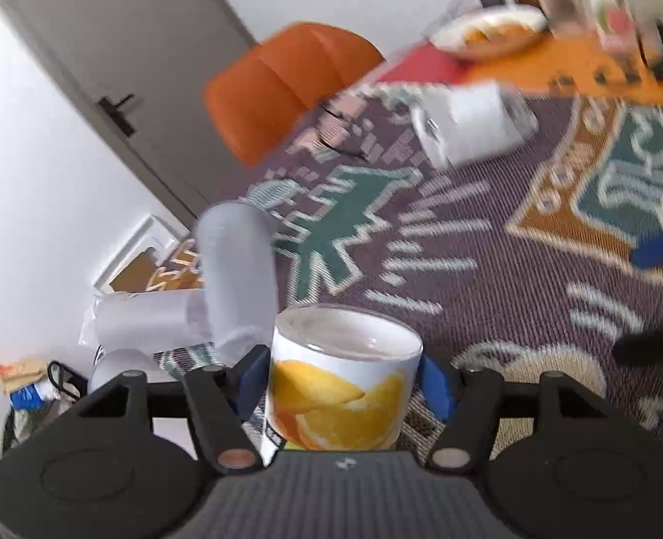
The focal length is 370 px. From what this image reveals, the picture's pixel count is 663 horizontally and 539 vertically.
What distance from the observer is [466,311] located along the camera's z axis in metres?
0.227

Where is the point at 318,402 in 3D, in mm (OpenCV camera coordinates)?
(-4, 45, 117)

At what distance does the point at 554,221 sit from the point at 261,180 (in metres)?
0.413

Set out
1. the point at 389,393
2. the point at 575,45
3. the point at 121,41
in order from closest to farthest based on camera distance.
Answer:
the point at 389,393 < the point at 575,45 < the point at 121,41

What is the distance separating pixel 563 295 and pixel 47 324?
1963mm

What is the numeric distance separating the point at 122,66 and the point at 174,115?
36.1cm

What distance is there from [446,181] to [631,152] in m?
0.176

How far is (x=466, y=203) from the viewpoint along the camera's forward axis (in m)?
0.285

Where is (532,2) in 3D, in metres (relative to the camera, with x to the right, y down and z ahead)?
(0.384, -0.517, 0.483)

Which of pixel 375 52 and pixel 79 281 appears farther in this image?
pixel 79 281

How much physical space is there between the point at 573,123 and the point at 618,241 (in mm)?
143

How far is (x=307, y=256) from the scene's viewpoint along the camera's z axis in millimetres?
352

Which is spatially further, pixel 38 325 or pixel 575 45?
pixel 38 325

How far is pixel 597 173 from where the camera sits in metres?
0.223

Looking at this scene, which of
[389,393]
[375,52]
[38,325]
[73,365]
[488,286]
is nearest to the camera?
[389,393]

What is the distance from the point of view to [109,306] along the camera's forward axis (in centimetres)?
36.2

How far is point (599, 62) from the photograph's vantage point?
31.7 centimetres

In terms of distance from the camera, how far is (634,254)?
0.168 metres

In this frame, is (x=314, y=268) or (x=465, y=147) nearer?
(x=465, y=147)

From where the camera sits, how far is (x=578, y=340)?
6.77 inches

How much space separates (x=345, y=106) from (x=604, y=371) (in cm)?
51.0

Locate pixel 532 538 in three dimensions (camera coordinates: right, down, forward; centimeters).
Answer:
(2.9, 3.9, 3.6)

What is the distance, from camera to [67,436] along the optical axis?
0.055 m
